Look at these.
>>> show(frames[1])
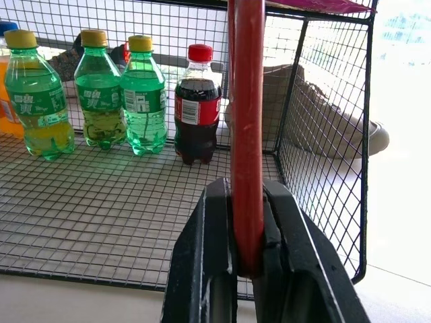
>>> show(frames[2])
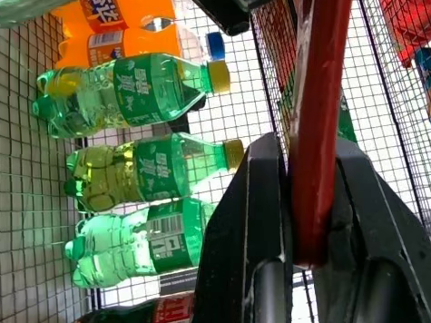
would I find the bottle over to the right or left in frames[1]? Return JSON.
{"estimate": "left"}
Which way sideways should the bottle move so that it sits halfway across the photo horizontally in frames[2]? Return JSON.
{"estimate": "right"}
